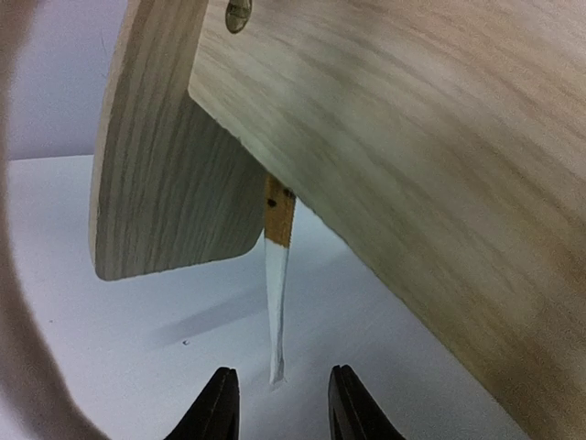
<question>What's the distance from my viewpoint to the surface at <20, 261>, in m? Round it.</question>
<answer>The distance from the camera to the surface at <20, 261> is 0.18 meters.</answer>
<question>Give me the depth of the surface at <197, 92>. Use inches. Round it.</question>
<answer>From the lens, the surface at <197, 92> is about 3 inches away.</answer>
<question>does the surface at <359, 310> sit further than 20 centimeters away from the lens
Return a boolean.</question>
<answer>true</answer>
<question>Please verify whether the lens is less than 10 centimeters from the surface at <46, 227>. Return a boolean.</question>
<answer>false</answer>
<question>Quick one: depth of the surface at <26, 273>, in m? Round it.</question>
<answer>The surface at <26, 273> sits 0.17 meters from the camera.</answer>
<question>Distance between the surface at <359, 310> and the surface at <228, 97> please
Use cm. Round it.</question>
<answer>The vector from the surface at <359, 310> to the surface at <228, 97> has a length of 24 centimeters.</answer>
